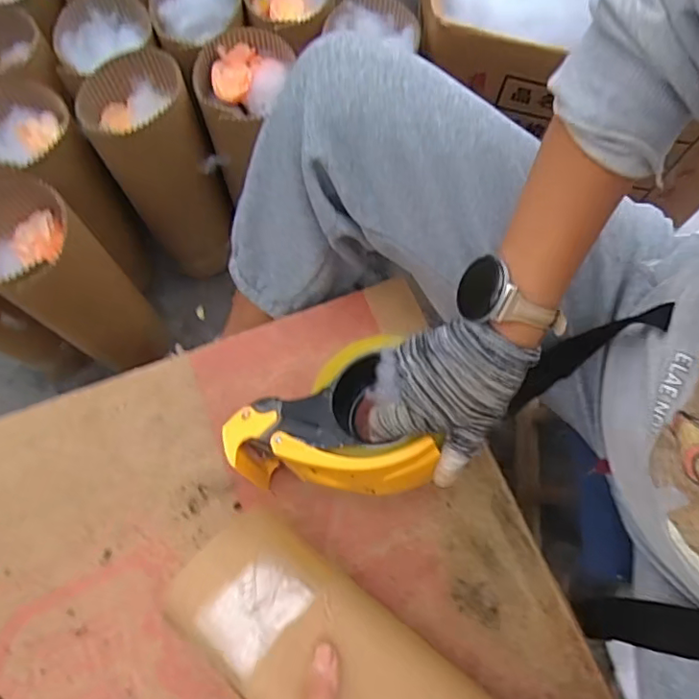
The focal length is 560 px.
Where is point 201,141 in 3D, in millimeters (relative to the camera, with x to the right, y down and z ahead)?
(-148, -207, 562)

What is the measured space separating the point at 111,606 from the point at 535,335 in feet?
1.230

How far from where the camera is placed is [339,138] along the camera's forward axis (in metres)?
0.385

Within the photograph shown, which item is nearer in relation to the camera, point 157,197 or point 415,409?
point 415,409

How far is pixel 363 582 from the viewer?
448 millimetres

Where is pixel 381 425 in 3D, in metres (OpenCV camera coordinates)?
(0.021, 0.050, 0.373)

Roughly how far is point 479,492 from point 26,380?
1.876ft

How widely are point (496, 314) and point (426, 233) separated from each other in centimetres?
10.0

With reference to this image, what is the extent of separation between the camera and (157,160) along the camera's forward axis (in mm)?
556

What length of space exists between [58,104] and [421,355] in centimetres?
42.2

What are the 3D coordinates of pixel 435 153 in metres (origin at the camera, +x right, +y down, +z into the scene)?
(0.059, -0.134, 0.386)

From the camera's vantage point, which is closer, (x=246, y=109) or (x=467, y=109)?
(x=467, y=109)

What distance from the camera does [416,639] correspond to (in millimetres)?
368

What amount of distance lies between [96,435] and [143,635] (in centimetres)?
16.3

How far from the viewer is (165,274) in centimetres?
76.1

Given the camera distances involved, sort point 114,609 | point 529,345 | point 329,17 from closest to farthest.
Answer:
point 529,345
point 114,609
point 329,17

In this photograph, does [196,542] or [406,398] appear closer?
[406,398]

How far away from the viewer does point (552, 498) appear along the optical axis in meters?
0.679

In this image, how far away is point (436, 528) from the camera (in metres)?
0.464

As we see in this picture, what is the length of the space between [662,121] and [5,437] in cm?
52.0

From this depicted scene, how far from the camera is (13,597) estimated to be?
43.5 centimetres

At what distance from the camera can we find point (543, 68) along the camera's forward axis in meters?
0.560

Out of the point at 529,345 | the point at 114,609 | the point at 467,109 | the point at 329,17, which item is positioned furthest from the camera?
the point at 329,17
